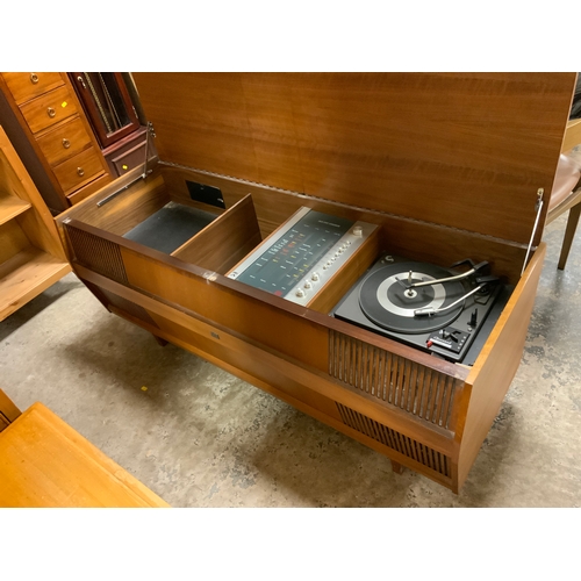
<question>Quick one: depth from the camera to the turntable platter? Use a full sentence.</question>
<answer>From the viewpoint of this photo, the turntable platter is 1.88 m away.</answer>
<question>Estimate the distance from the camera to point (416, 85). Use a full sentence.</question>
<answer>The estimated depth of point (416, 85) from the camera is 1.75 m.</answer>
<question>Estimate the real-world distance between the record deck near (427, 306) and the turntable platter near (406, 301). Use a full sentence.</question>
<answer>The actual distance between the record deck near (427, 306) and the turntable platter near (406, 301) is close to 0.06 m.</answer>
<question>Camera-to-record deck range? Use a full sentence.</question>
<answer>The record deck has a depth from the camera of 1.85 m.</answer>
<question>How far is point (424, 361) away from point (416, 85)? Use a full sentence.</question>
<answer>The actual distance between point (424, 361) and point (416, 85) is close to 0.68 m.</answer>
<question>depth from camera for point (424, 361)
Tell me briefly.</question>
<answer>Point (424, 361) lies at roughly 1.60 m from the camera.</answer>
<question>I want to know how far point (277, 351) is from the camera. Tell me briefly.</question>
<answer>Point (277, 351) is at a depth of 1.94 m.</answer>
